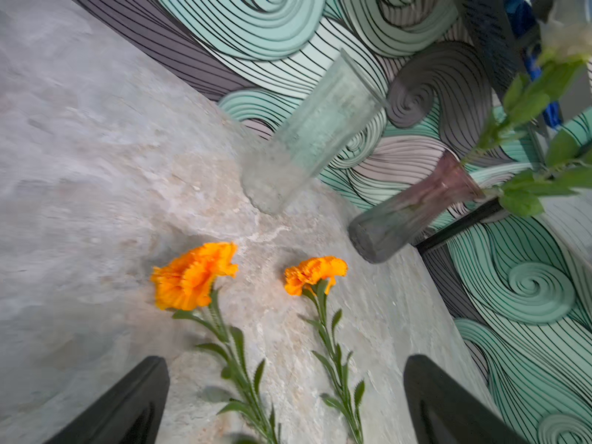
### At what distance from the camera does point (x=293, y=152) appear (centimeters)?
It's 31.8 centimeters away.

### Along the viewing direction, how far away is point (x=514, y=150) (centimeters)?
I'd say 63.8 centimeters.

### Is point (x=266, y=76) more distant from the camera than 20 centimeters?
Yep

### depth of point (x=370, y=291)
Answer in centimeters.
Its depth is about 45.6 centimeters.

